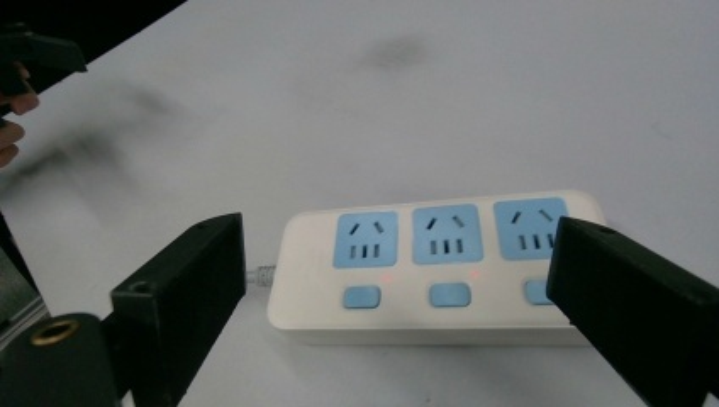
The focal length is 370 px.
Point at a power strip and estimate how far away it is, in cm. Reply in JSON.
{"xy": [411, 273], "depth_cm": 18.0}
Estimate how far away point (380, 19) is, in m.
0.378
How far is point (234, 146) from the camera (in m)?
0.321
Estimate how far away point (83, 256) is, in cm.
29.0
